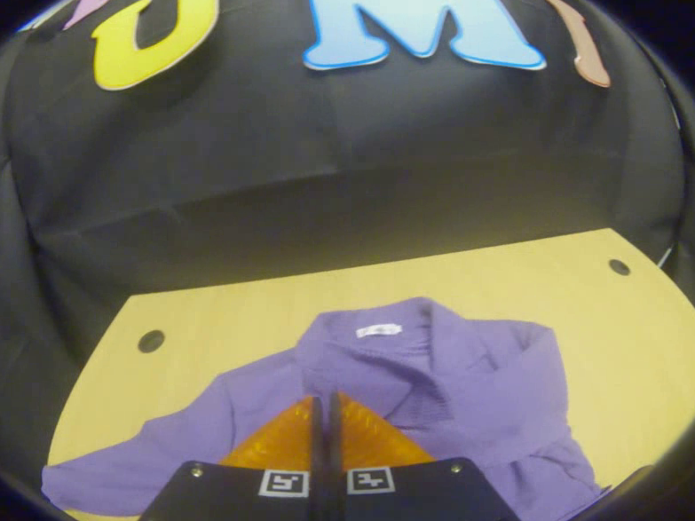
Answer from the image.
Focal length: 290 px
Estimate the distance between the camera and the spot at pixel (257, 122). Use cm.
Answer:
about 35.3 centimeters
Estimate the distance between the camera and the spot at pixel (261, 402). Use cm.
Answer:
about 26.9 centimeters
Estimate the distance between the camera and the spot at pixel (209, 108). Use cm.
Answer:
about 33.1 centimeters
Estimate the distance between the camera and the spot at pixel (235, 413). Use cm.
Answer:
about 25.5 centimeters
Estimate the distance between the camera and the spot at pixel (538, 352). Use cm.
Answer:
about 26.3 centimeters
